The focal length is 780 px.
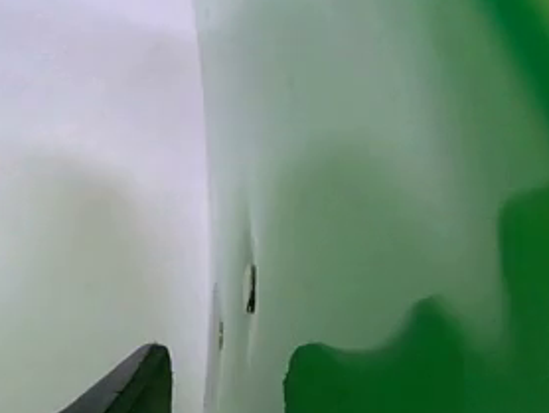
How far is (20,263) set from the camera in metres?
0.403

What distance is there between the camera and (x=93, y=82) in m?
0.509

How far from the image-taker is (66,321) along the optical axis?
14.95 inches

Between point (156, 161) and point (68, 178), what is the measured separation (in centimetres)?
5.2

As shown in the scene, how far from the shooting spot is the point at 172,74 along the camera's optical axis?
20.40 inches

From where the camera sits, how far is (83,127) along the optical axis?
47.8cm

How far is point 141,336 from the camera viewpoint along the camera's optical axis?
0.377 metres

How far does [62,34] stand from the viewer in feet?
1.775

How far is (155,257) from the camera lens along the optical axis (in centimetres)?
41.1

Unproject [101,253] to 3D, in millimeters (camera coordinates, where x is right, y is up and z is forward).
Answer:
(-91, -25, 411)

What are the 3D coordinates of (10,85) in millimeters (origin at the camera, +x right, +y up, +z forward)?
(-167, 76, 501)

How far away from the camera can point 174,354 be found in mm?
371

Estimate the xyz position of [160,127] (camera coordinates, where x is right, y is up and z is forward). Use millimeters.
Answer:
(-69, 48, 482)
